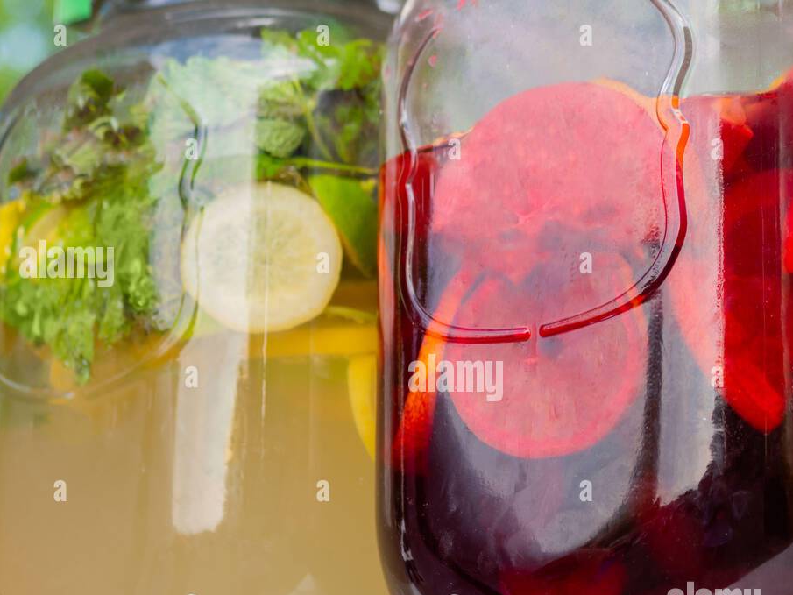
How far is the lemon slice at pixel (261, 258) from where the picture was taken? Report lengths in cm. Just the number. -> 80.7
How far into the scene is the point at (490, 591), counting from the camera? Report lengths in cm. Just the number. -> 67.6
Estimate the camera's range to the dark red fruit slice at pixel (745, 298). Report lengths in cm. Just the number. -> 66.6
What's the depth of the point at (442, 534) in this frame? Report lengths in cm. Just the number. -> 69.3
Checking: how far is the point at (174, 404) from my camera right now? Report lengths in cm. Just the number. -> 80.7
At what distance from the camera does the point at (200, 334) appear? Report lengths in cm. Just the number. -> 80.8
